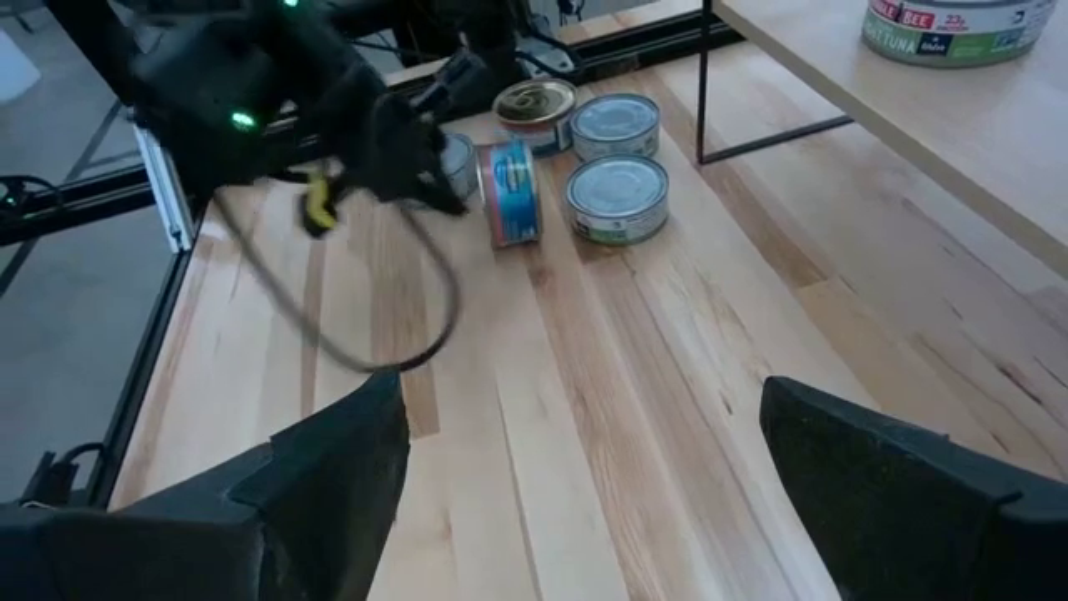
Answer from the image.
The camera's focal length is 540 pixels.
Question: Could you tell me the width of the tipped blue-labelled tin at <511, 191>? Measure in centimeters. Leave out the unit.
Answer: 4.4

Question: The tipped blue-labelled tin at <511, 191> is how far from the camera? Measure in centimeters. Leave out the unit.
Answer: 43.9

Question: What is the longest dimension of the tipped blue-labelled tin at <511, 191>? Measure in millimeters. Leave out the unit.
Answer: 84

